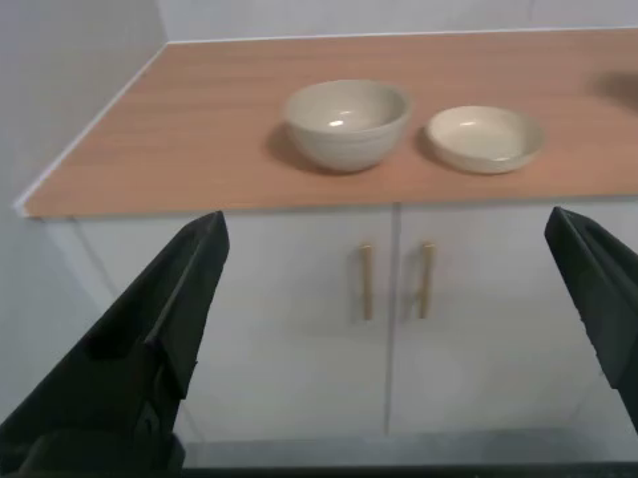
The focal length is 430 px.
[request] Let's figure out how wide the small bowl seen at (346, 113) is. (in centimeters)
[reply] Approx. 12.6 cm
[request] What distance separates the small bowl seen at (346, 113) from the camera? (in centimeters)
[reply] Approx. 56.7 cm
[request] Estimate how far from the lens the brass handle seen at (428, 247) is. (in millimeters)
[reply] Approx. 565 mm
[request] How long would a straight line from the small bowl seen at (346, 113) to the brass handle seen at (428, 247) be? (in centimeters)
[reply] Approx. 20.6 cm
